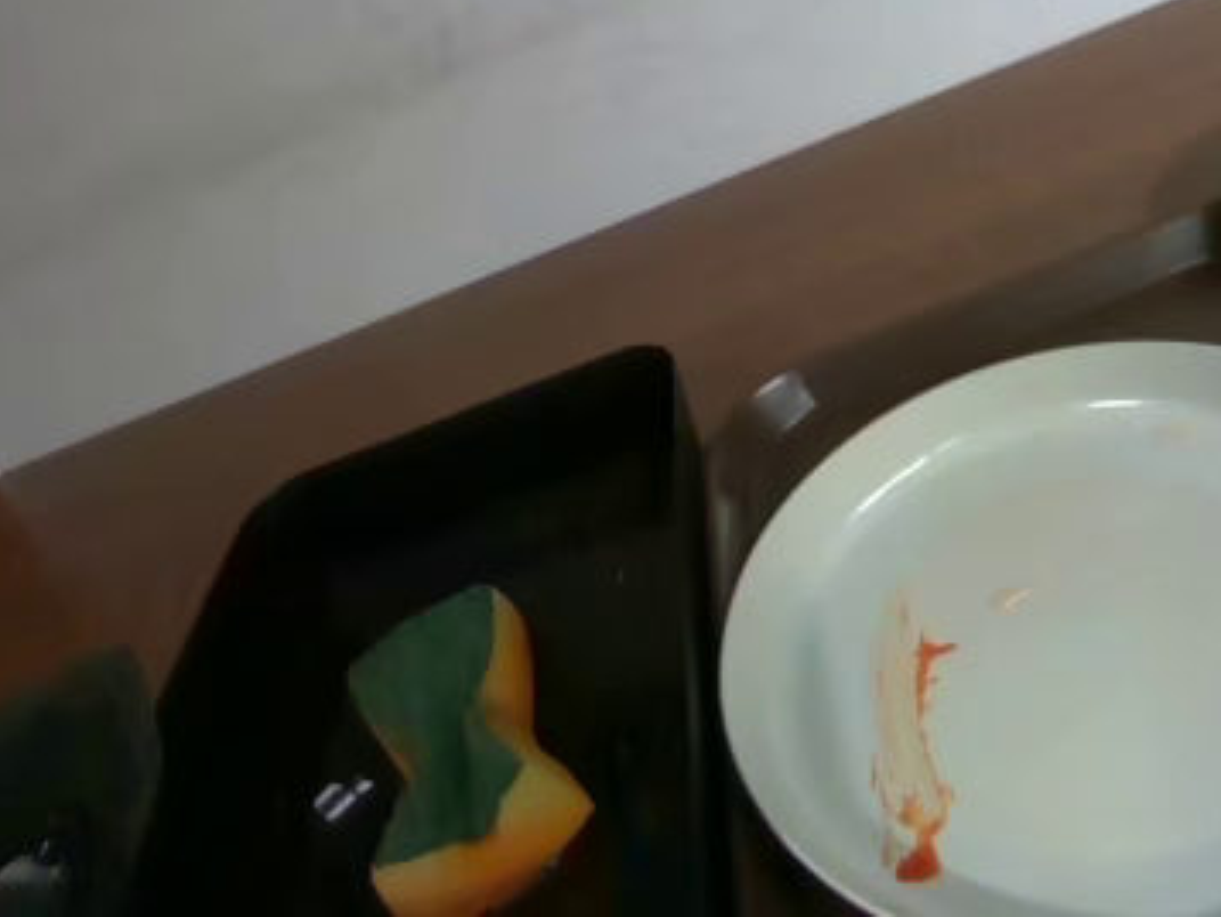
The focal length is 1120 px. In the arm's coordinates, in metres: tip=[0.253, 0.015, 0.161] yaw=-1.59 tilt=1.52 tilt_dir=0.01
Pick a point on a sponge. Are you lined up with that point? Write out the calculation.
Sponge: pixel (460, 747)
Spot straight below the gripper: below the picture
Gap right in the picture ≈ -0.134 m
Gap up in the picture ≈ 0.140 m
Picture right, in the arm's axes = (cos(yaw), sin(yaw)) = (cos(-1.59), sin(-1.59)) = (-0.019, -1.000)
Picture up, in the arm's axes = (-sin(yaw), cos(yaw)) = (1.000, -0.019)
Move = gap right × picture right + gap up × picture up = -0.134 × (-0.019, -1.000) + 0.140 × (1.000, -0.019) = (0.143, 0.131) m
New position = tip + move = (0.253, 0.015) + (0.143, 0.131) = (0.396, 0.146) m
Length of the move = √(0.143² + 0.131²) = 0.194 m
Lined up (within 0.02 m)? 0.194 ≥ 0.02, so no
